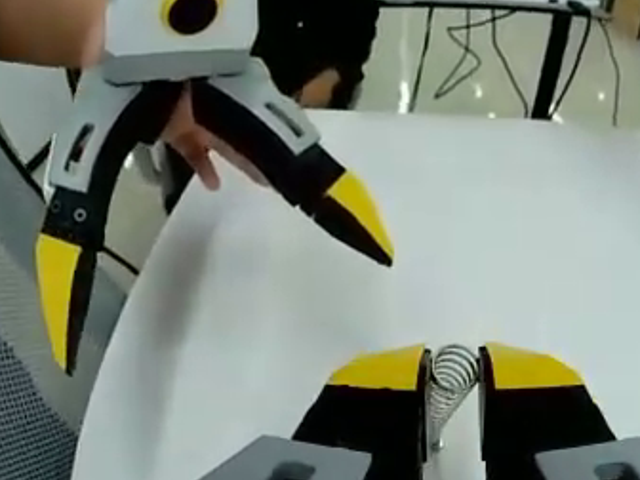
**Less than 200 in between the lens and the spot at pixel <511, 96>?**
yes

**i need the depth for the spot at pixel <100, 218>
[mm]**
155 mm

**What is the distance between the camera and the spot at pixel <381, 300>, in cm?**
25.5 cm

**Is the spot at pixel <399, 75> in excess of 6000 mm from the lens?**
no

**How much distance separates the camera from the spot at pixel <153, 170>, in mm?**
1016 mm

